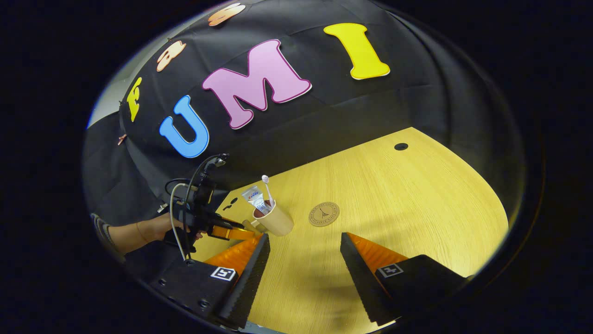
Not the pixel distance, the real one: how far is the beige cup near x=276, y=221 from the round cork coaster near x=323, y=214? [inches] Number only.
4.9

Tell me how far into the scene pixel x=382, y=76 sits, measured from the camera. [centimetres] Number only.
38.1

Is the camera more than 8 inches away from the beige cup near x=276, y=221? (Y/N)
Y

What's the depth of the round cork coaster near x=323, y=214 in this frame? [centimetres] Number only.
37.9

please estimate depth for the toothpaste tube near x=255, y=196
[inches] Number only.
15.3

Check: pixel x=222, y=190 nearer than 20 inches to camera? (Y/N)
N

